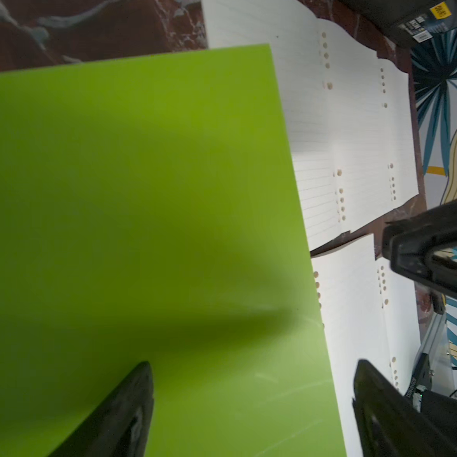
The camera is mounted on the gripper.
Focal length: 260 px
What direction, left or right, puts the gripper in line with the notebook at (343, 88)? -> Right.
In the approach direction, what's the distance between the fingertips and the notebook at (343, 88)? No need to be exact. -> 27 cm.
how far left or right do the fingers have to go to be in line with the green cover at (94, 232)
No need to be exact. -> Left by 6 cm.
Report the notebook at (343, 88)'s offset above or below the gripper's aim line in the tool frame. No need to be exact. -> Up by 8 cm.
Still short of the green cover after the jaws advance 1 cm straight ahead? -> Yes.
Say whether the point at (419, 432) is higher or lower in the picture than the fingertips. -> Lower.
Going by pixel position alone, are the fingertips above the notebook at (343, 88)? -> No.
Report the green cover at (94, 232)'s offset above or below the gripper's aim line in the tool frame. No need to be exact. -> Up by 4 cm.
